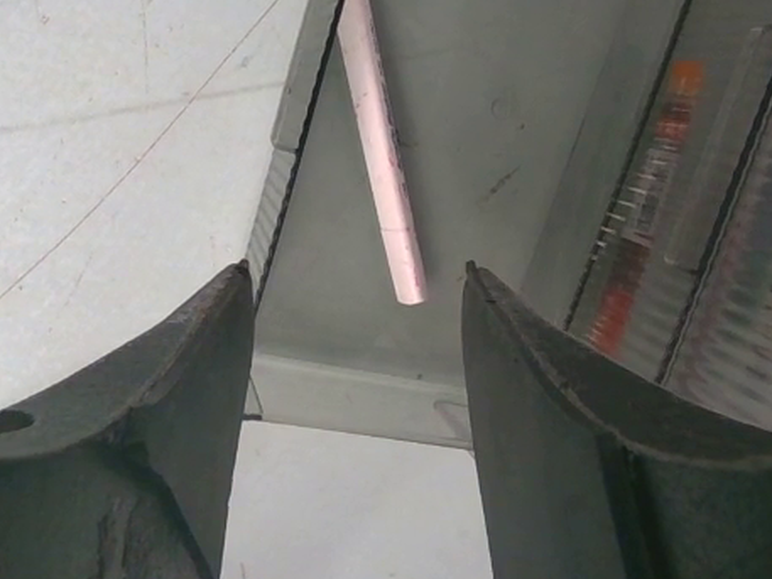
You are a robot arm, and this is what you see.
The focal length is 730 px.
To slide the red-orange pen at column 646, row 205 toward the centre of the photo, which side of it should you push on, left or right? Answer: right
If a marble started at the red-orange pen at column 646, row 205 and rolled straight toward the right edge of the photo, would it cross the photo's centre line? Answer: no
